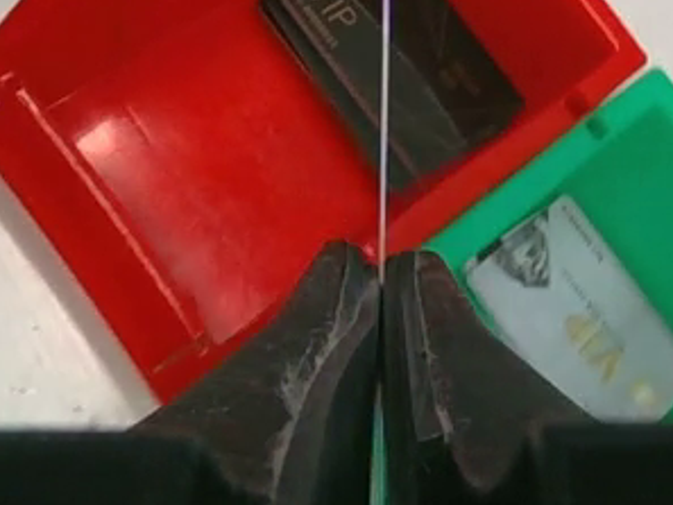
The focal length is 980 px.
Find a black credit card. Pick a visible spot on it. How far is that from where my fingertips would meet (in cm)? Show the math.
Where the fingertips would meet: at (379, 267), depth ≈ 14.9 cm
Black credit card: at (454, 96), depth ≈ 35.1 cm
Ahead = object depth - fingertip depth = 35.1 - 14.9 = 20.2 cm
Right of the fingertips ≈ 2.3 cm
Down from the fingertips ≈ -3.7 cm
Total distance = √(ahead² + right² + down²) = √(20.2² + 2.3² + (-3.7)²) = 20.7 cm
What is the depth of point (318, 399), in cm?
8.4
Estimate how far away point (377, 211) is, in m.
0.35
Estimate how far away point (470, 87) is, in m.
0.35
